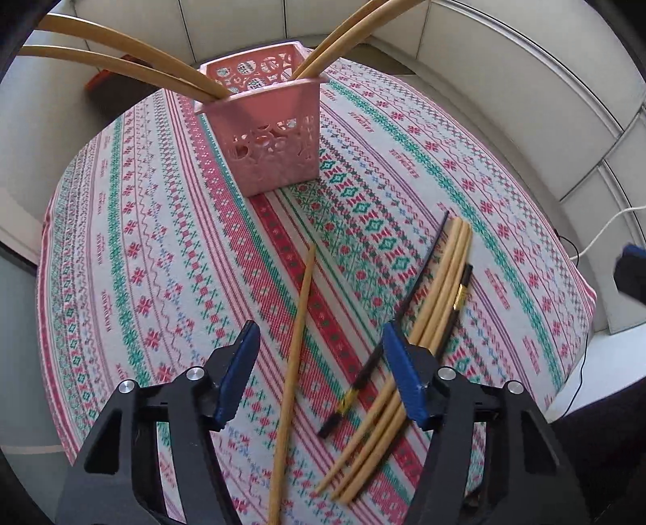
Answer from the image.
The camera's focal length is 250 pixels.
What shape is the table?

Round

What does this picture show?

A robot gripper with blue-tipped fingers reaches over a round table with a patterned cloth, where wooden and black sticks lie near a pink basket holding more sticks.

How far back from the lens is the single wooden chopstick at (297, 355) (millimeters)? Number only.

154

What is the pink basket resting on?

The pink basket is on the table covered with a patterned cloth.

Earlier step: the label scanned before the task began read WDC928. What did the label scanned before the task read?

The label read WDC928.

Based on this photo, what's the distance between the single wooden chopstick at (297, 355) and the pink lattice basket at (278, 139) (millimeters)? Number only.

145

